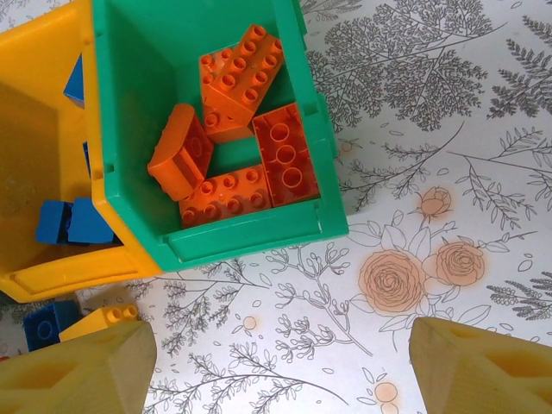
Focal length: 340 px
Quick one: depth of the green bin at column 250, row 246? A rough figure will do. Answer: Around 20 centimetres
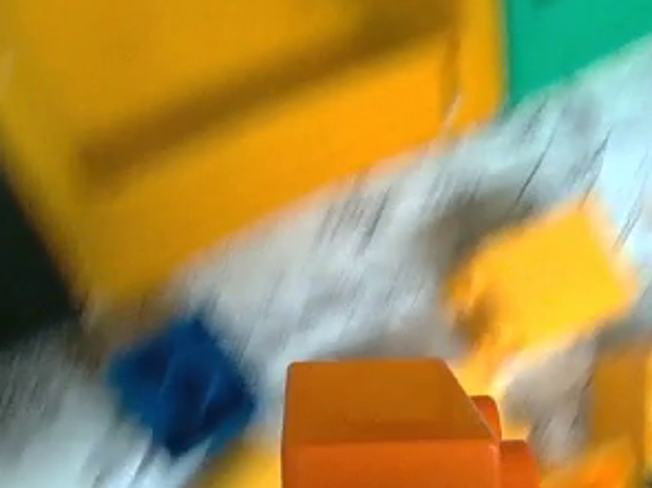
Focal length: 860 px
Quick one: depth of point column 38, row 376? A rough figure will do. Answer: Around 23 centimetres
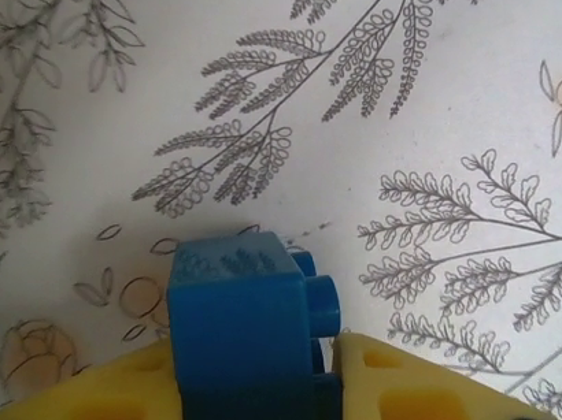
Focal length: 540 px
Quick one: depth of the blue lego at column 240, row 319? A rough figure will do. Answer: Around 8 centimetres
